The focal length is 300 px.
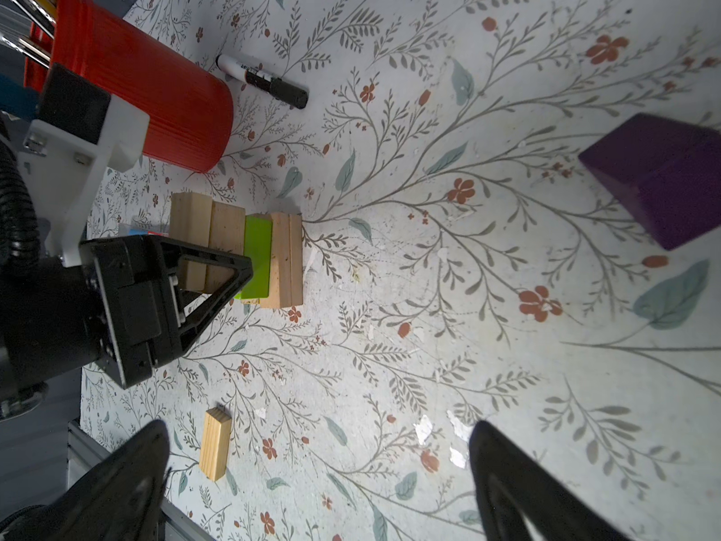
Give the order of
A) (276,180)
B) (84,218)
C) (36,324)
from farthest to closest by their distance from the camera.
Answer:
(276,180), (84,218), (36,324)

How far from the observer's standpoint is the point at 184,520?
0.347 meters

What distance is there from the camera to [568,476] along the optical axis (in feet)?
0.579

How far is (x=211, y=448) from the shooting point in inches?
11.86

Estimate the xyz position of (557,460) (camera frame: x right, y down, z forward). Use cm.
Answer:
(10.2, 9.4, 17.8)

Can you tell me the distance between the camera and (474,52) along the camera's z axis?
7.93 inches

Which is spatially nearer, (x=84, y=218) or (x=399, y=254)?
(x=84, y=218)

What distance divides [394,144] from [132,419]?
1.672 ft

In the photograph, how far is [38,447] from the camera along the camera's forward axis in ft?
1.729

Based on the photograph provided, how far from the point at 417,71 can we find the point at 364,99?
42mm

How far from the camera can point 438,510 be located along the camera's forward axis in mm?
206

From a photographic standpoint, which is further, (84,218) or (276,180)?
(276,180)

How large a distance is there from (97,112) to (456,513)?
0.979ft

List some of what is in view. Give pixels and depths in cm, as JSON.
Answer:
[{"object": "lime green block", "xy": [257, 255], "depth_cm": 23.0}, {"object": "black marker", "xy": [263, 81], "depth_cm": 27.5}, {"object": "purple block", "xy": [665, 181], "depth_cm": 14.1}, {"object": "loose grooved pale block", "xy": [215, 443], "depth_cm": 29.8}, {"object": "red pencil cup", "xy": [164, 103], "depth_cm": 25.9}]

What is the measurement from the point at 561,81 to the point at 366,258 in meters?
0.148

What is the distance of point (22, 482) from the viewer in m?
0.508

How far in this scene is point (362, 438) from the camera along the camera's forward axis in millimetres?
234

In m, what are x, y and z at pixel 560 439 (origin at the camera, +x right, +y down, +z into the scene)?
(0.104, 0.083, 0.178)
